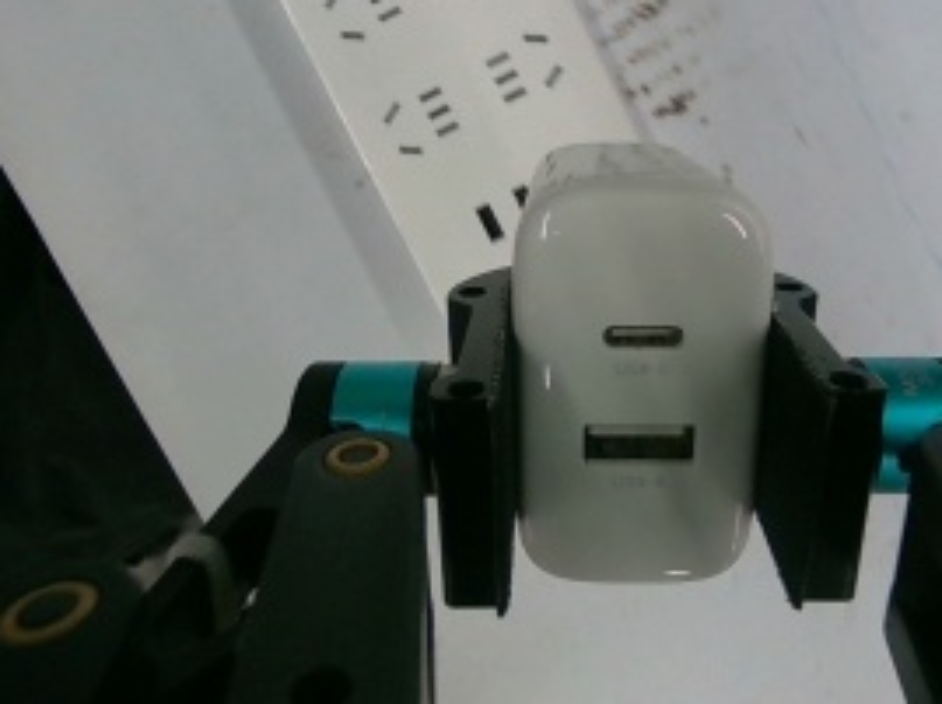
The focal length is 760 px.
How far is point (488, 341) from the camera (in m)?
0.091
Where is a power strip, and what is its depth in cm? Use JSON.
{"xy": [428, 19], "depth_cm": 25.0}
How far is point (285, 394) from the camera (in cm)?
29.6
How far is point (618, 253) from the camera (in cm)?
9.0
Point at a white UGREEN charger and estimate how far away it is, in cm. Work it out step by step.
Pixel: (642, 274)
Opposite edges: (523, 362), (761, 362)
Span in pixels = 761 - 523 = 238 px
Physical span ~ 2.9 cm
Depth = focal length * physical span / span in pixels = 760 * 2.9 / 238 = 9.3 cm
